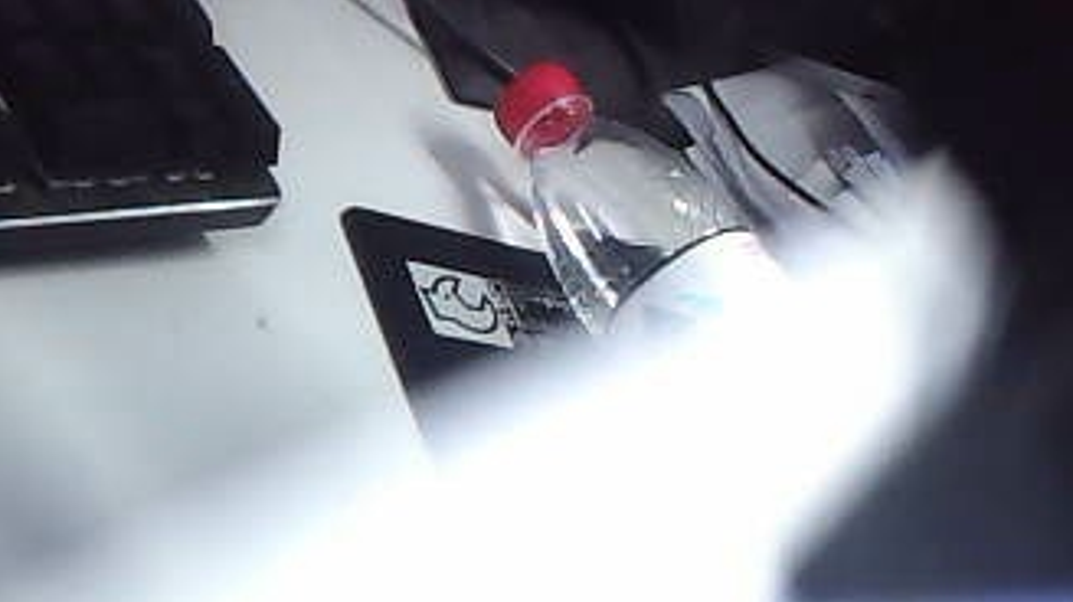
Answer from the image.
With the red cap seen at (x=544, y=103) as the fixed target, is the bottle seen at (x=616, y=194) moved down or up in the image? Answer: up
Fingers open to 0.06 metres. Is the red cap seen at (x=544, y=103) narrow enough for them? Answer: yes
